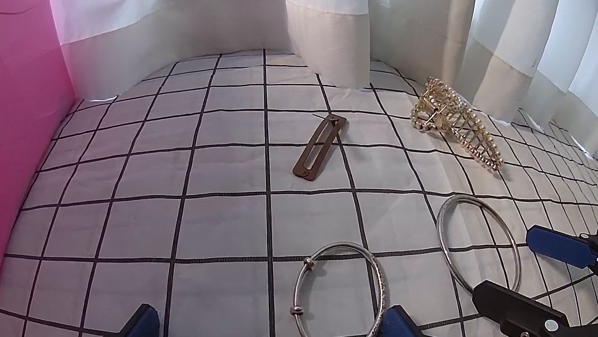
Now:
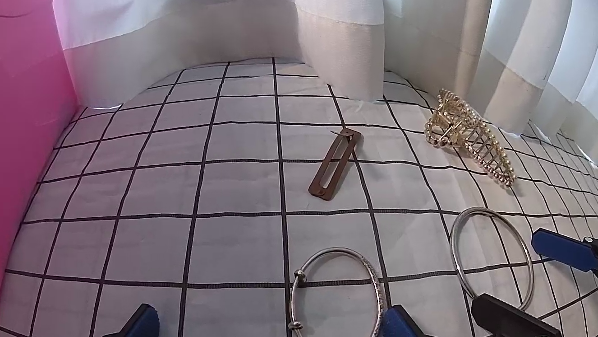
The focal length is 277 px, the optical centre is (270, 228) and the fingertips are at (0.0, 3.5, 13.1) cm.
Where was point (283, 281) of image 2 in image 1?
[266, 255]
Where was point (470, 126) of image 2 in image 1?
[455, 111]
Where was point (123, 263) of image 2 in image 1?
[116, 242]
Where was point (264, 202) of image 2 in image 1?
[249, 182]
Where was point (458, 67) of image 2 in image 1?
[445, 55]
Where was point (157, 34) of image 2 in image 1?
[152, 27]
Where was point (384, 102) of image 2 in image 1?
[370, 89]
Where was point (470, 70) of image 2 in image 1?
[457, 57]
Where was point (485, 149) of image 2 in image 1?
[472, 134]
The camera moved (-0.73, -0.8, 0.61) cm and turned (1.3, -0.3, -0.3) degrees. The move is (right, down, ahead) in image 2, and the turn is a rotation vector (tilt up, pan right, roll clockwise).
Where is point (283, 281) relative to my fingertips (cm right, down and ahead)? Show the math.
In image 1: (266, 255)
Lens distortion: small
Corrected for the turn = (266, 255) rotated by (-1.3, 0.3, 0.3) degrees = (267, 261)
Parallax in y = 261 - 281 = -20 px
Pixels from centre = 261 - 228 = 33 px
Depth = (focal length * move down - pixels from centre * move ahead) / parallax = (277 * (-0.8) - 33 * 0.61) / (-20) = (-221.6 - 20.13) / (-20) = -241.73 / (-20) = 12.1 cm
Right of the camera = (x - centre x) * depth / focal length = (283 - 270) * 12.1 / 277 = 0.6 cm
Down from the camera = (y - centre y) * depth / focal length = (281 - 228) * 12.1 / 277 = 2.3 cm
Offset = (right, down, depth) - fingertips = (0.6, 2.3, 12.1) - (0.0, 3.5, 13.1) = (0.6, -1.2, -1.0) cm
Between the fingers? maybe
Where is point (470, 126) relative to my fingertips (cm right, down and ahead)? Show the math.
In image 1: (455, 111)
Lens distortion: too large to triangulate
Depth: about 15.6 cm
Right of the camera: about 14.9 cm
Down from the camera: about -7.6 cm
Offset = (right, down, depth) - fingertips = (14.9, -7.6, 15.6) - (0.0, 3.5, 13.1) = (14.9, -11.1, 2.5) cm
Between the fingers? no
